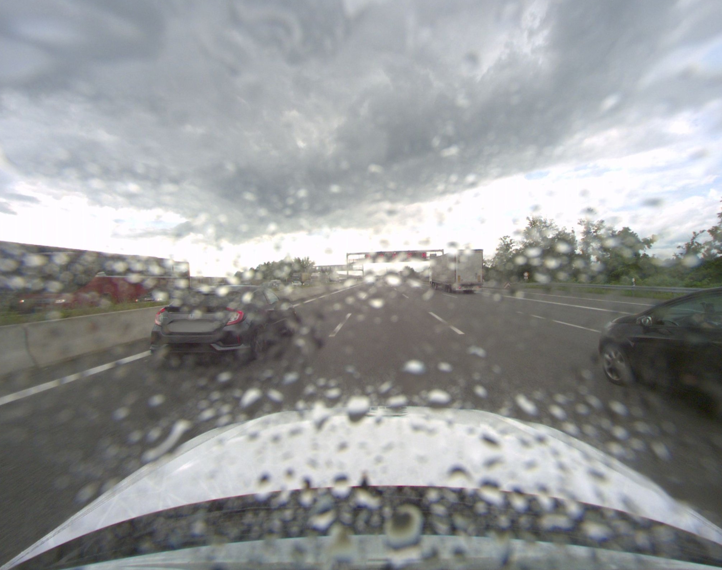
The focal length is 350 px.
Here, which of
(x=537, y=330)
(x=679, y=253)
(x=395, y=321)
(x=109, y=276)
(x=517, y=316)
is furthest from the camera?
(x=679, y=253)

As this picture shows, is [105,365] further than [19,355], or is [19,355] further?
[19,355]

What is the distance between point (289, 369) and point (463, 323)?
7.00 metres

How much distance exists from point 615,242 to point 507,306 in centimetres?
3676

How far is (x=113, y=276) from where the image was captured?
21711 mm

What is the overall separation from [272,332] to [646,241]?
157 feet

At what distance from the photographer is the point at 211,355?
4.70 meters

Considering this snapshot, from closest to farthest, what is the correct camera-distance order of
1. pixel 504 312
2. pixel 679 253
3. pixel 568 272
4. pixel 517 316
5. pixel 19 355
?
pixel 19 355
pixel 517 316
pixel 504 312
pixel 679 253
pixel 568 272

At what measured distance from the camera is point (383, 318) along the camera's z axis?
1317 centimetres

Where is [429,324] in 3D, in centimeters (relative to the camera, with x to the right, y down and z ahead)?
(228, 127, 1142)

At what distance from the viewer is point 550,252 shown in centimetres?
6202

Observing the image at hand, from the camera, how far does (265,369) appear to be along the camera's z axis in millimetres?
6151

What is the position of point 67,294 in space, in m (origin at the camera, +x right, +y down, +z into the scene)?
(-15.52, 0.50, 19.07)

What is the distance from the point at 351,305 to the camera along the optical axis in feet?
66.0

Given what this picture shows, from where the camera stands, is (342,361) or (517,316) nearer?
(342,361)

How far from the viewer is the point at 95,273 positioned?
2159 centimetres

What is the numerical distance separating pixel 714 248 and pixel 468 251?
763 inches

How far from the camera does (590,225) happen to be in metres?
52.1

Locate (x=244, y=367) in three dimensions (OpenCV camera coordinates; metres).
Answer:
(-2.01, 1.42, 6.17)

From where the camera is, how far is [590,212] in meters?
52.0

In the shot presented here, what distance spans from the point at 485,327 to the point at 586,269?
52.5 metres

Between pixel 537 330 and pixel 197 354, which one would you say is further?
pixel 537 330

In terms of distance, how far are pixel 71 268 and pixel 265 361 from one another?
60.0ft
